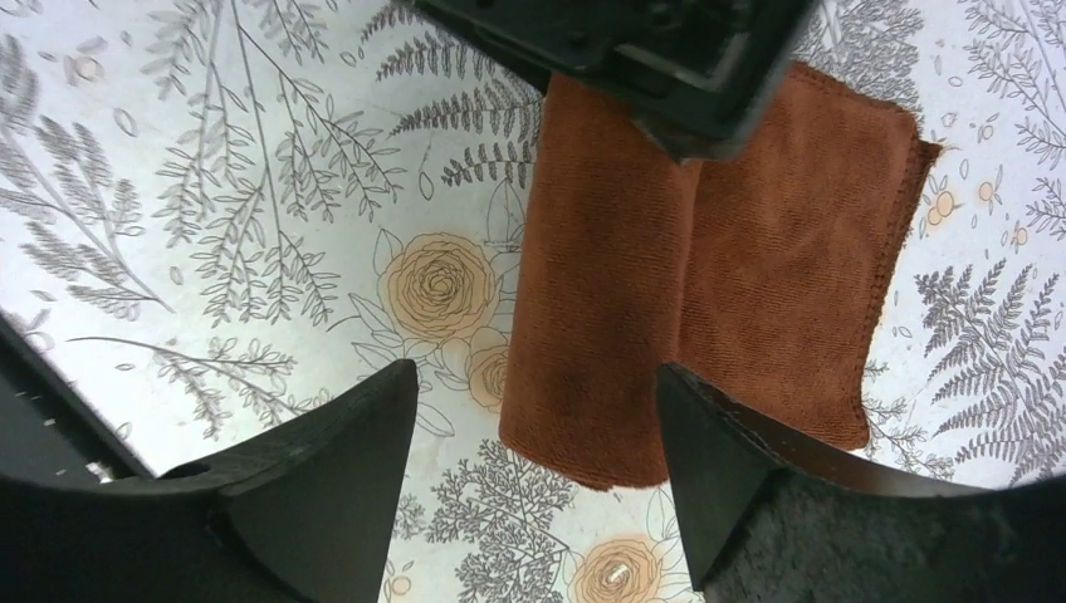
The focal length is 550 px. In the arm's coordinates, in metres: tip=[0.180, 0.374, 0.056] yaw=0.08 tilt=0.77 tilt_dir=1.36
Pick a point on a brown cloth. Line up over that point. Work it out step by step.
Brown cloth: at (712, 264)
Spot straight below the gripper: (516, 352)
Error right in the picture ~ 0.078 m
Error up in the picture ~ 0.025 m
Picture right, in the arm's axes = (cos(yaw), sin(yaw)) = (cos(0.08), sin(0.08)) = (0.997, 0.080)
Picture up, in the arm's axes = (-sin(yaw), cos(yaw)) = (-0.080, 0.997)
Move = error right * picture right + error up * picture up = 0.078 * (0.997, 0.080) + 0.025 * (-0.080, 0.997) = (0.076, 0.031) m
Target = tip + move = (0.180, 0.374) + (0.076, 0.031) = (0.256, 0.405) m
Length of the move = sqrt(0.076**2 + 0.031**2) = 0.082 m
Lined up before the move (within 0.02 m)? 0.082 >= 0.02, so no
